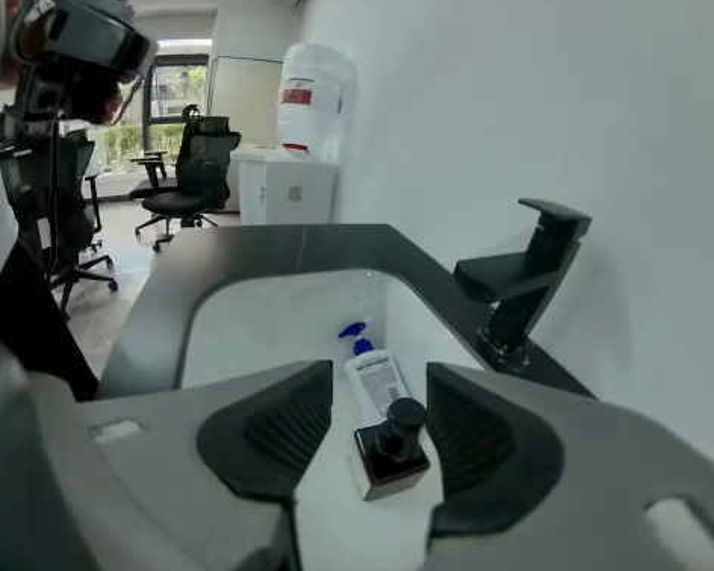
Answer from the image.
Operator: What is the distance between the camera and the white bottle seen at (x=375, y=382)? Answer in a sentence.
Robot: From the lens, the white bottle seen at (x=375, y=382) is about 33.2 centimetres away.
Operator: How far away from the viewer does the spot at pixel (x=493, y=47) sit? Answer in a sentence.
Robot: The range from the camera to the spot at pixel (x=493, y=47) is 21.3 centimetres.
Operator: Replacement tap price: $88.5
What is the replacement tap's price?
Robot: The replacement tap costs $88.5.
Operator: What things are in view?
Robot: Sink, tap, pump bottles, office chairs, water dispenser, window, gripper.
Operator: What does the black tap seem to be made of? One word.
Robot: Metal
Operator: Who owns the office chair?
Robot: Can't tell from the photo.
